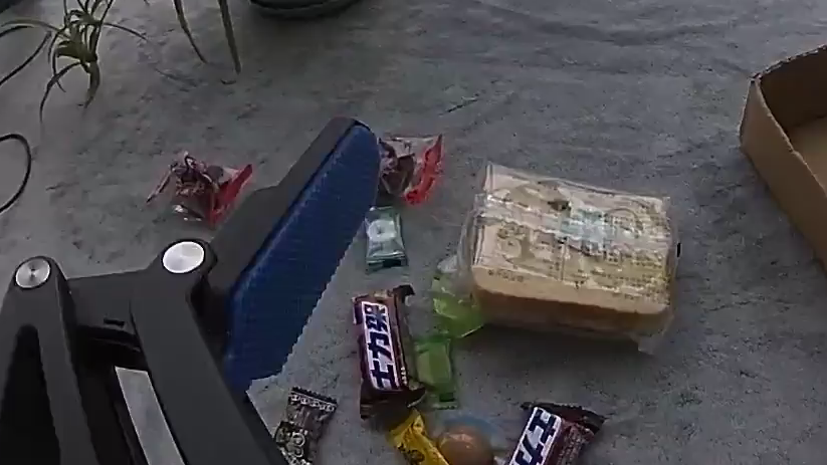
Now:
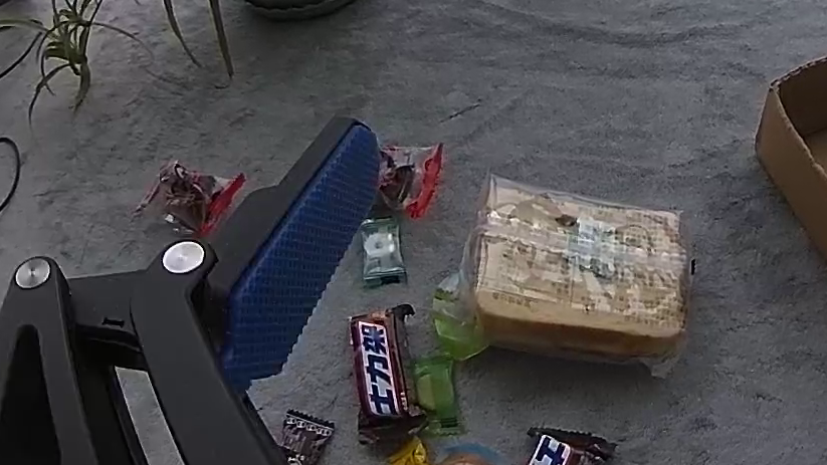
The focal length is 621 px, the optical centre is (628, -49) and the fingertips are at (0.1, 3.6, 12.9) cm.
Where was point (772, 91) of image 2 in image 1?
[754, 85]
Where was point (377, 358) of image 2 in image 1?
[378, 335]
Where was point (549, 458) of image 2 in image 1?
[540, 429]
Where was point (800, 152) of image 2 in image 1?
[781, 142]
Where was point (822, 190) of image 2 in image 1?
[803, 179]
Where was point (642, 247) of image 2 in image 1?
[630, 230]
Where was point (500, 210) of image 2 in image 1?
[496, 194]
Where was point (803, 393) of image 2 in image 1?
[785, 370]
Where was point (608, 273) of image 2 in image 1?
[598, 253]
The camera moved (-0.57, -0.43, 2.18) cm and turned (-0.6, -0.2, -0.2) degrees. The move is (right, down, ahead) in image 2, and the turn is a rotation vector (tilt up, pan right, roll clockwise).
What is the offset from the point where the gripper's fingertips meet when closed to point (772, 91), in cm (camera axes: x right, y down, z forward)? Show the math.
Same point in image 1: (754, 85)
Lens distortion: too large to triangulate
Depth by eye: about 34.7 cm
Right of the camera: about 8.3 cm
Down from the camera: about 8.1 cm
Offset = (right, down, depth) - fingertips = (8.3, 8.1, 34.7) - (0.1, 3.6, 12.9) = (8.2, 4.5, 21.8) cm
Between the fingers? no
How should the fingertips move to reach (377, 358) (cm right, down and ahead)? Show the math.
Same point in image 1: (378, 335)
Lens distortion: too large to triangulate
Depth by eye: about 24.0 cm
Right of the camera: about -12.5 cm
Down from the camera: about 20.1 cm
Offset = (right, down, depth) - fingertips = (-12.5, 20.1, 24.0) - (0.1, 3.6, 12.9) = (-12.6, 16.5, 11.1) cm
Between the fingers? no
